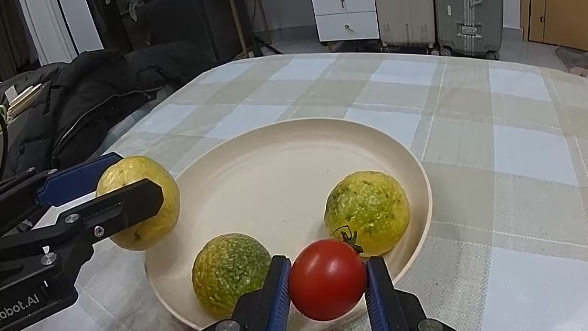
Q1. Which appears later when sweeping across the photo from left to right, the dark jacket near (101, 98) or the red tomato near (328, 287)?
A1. the red tomato

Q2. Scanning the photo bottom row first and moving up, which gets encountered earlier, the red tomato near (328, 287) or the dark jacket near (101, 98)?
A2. the red tomato

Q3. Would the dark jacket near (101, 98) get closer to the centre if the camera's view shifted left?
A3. yes

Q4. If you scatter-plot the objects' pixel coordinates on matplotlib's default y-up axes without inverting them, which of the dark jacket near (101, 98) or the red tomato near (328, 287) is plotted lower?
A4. the dark jacket

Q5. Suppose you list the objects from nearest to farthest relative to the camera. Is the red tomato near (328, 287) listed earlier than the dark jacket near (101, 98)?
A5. yes

